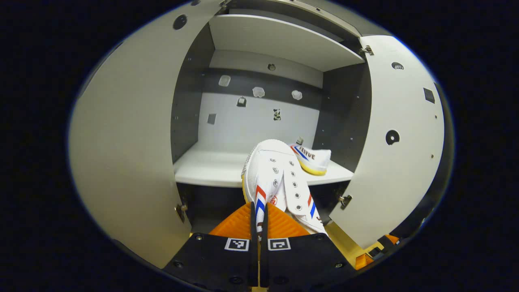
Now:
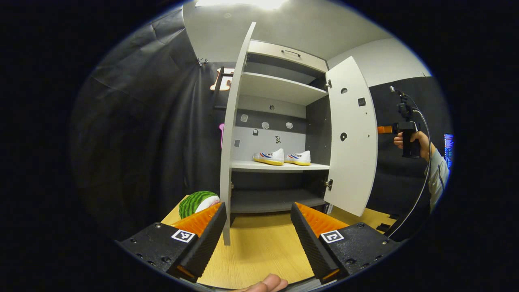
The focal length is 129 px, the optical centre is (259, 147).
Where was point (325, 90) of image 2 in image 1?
[361, 56]
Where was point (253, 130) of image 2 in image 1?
[238, 99]
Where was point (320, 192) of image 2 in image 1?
[328, 202]
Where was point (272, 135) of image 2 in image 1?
[268, 107]
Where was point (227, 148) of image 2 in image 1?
moved
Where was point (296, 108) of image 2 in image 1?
[309, 72]
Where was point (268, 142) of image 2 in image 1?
[262, 118]
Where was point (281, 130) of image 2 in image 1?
[283, 101]
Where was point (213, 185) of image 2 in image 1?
hidden
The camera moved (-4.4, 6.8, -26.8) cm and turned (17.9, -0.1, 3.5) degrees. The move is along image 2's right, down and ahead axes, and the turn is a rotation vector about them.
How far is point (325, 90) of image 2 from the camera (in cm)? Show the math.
Same point in image 1: (361, 56)
Lens distortion: too large to triangulate
Depth: about 60.2 cm
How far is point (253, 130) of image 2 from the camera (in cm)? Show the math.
Same point in image 1: (238, 99)
Lens distortion: too large to triangulate
Depth: about 78.2 cm
